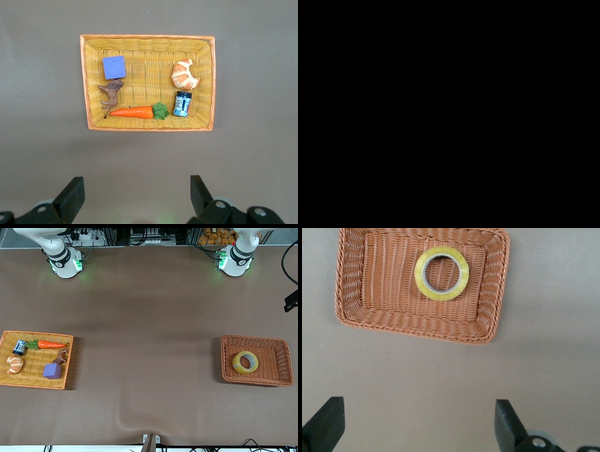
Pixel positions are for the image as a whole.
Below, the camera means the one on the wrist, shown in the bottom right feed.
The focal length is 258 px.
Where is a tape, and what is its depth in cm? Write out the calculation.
Pixel: (442, 296)
Edge pixels: (414, 273), (469, 273)
Size in pixels = 469 - 414 = 55 px
Real size ≈ 11.8 cm
Distance from the camera = focal length * real size / size in pixels = 258 * 11.8 / 55 = 55.4 cm
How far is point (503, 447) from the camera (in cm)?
13.2
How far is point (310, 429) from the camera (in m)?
0.12
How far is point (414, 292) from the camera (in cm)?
59.2
